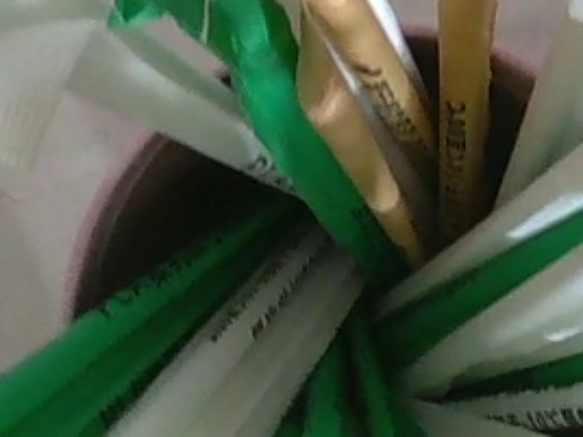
Q1. For this image, determine the depth of the spot at (x=560, y=83). Answer in inches.
A1. ~4.6in

Q2. Is distance camera to the spot at (x=7, y=53) smaller than 7in? True or false?
A2. True

Q3. please estimate depth for the spot at (x=225, y=327)
Answer in inches.
A3. ~6.0in

Q4. Of the spot at (x=296, y=383) and the spot at (x=166, y=70), which sits deeper in the scene?
A4. The spot at (x=296, y=383)

Q5. Compare the depth of the spot at (x=38, y=316) and the spot at (x=423, y=88); which is closer to the camera?
A5. The spot at (x=423, y=88)

